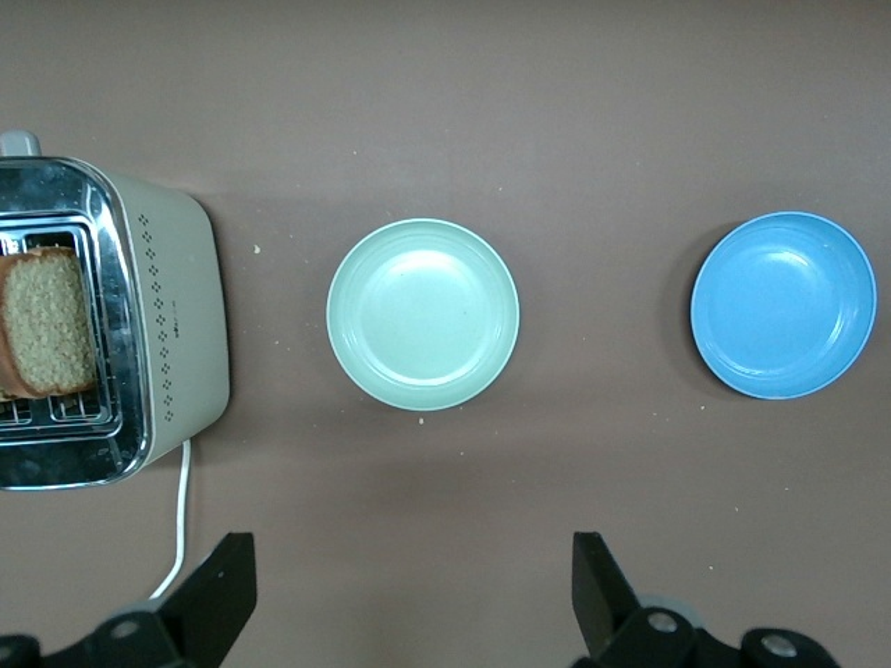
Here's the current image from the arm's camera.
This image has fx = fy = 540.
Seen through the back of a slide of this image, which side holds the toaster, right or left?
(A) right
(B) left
A
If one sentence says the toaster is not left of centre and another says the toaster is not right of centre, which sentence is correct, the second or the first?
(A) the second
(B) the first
A
